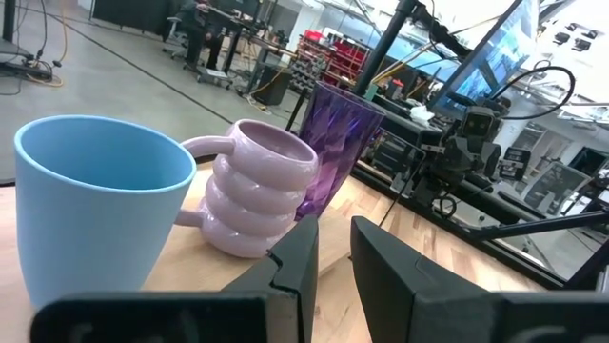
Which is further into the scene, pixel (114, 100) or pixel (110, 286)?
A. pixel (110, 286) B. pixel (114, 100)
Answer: B.
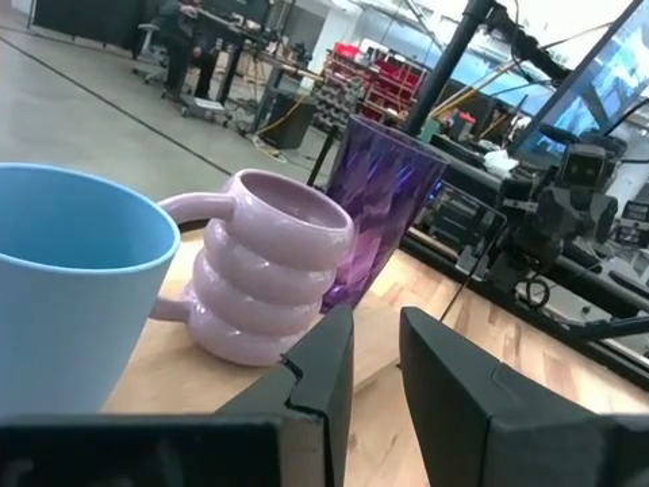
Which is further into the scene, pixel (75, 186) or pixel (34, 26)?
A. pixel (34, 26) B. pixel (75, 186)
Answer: A.
